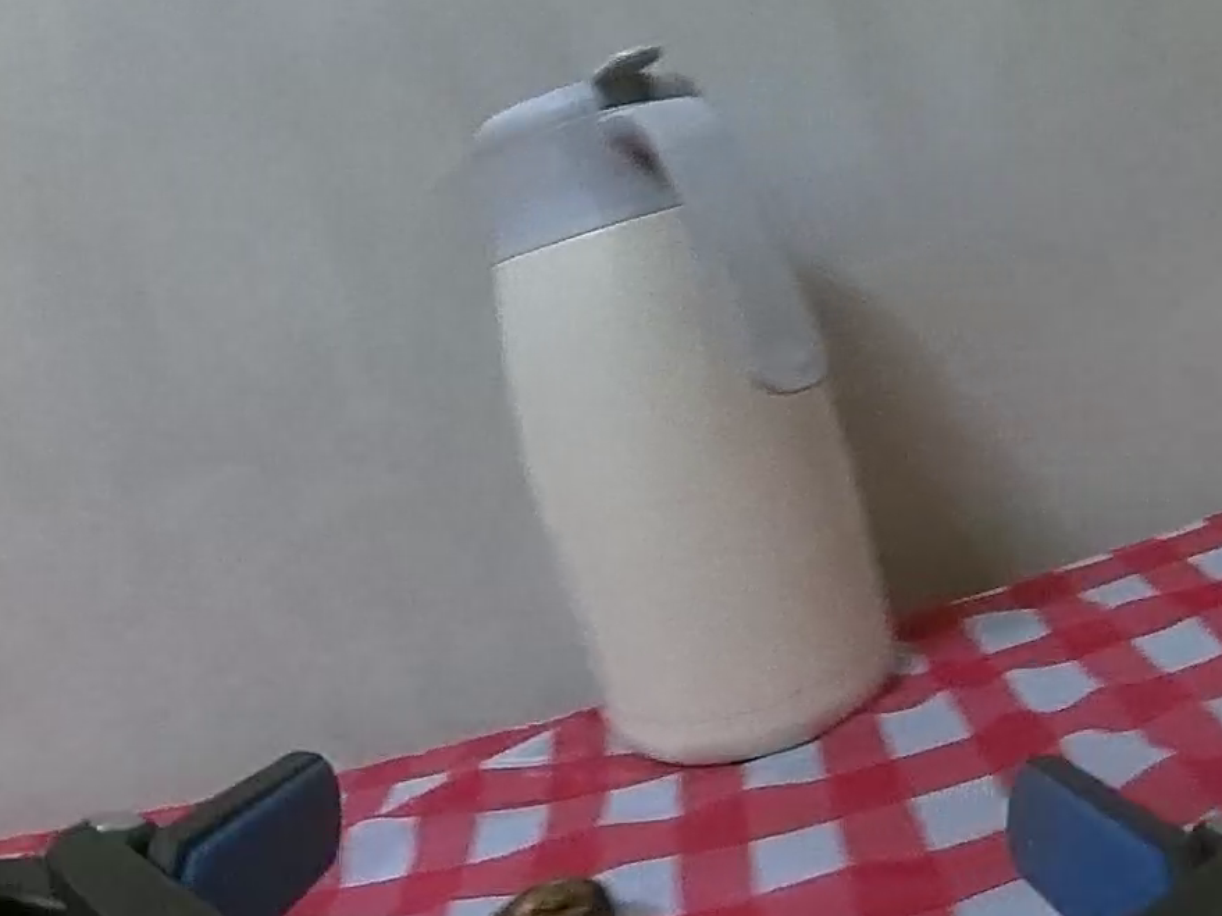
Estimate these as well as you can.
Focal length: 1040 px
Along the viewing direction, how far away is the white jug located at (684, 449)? 369 millimeters
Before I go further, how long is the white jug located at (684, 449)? 260 millimeters
